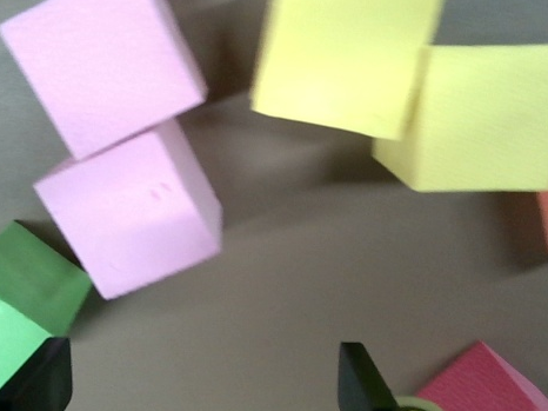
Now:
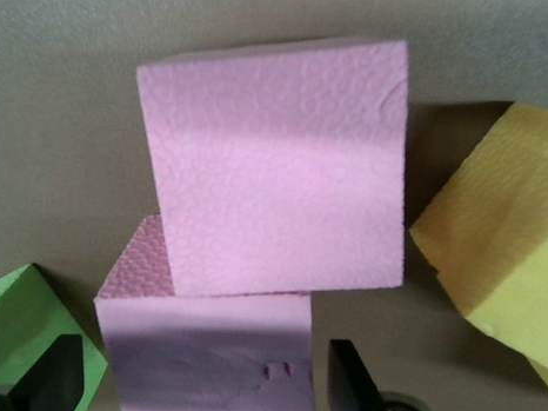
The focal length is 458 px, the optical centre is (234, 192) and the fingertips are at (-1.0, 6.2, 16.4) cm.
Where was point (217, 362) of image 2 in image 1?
[123, 201]
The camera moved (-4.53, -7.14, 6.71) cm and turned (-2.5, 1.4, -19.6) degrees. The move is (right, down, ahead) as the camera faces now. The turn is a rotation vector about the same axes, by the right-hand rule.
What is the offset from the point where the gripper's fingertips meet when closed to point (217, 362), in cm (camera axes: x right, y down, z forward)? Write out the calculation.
Same point in image 1: (123, 201)
Lens distortion: small
Corrected for the turn = (123, 201) rotated by (2.5, -1.4, 19.6) degrees = (118, 141)
Parallax in y = 141 - 362 = -221 px
Pixels from centre = 141 - 192 = -51 px
Depth = (focal length * move down - pixels from centre * move ahead) / parallax = (458 * (-7.14) - (-51) * 6.71) / (-221) = (-3270.12 - (-342.21)) / (-221) = -2927.91 / (-221) = 13.2 cm
Right of the camera = (x - centre x) * depth / focal length = (217 - 234) * 13.2 / 458 = -0.5 cm
Down from the camera = (y - centre y) * depth / focal length = (362 - 192) * 13.2 / 458 = 4.9 cm
Offset = (right, down, depth) - fingertips = (-0.5, 4.9, 13.2) - (-1.0, 6.2, 16.4) = (0.5, -1.3, -3.2) cm
Is that point where the fingertips would close? maybe
